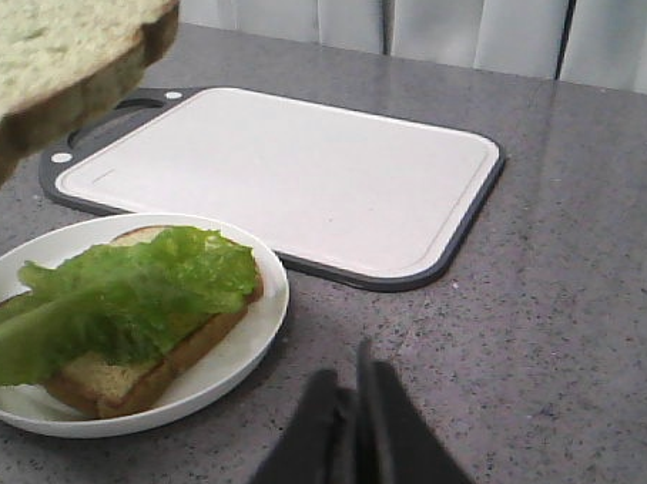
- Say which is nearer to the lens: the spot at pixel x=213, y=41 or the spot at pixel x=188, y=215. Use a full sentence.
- Between the spot at pixel x=213, y=41 and the spot at pixel x=188, y=215, the one closer to the camera is the spot at pixel x=188, y=215.
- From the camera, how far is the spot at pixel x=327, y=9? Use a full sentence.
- The distance from the camera to the spot at pixel x=327, y=9 is 32.0 inches.
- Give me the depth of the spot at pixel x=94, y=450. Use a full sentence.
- From where the picture was taken, the spot at pixel x=94, y=450 is about 13.3 inches away.
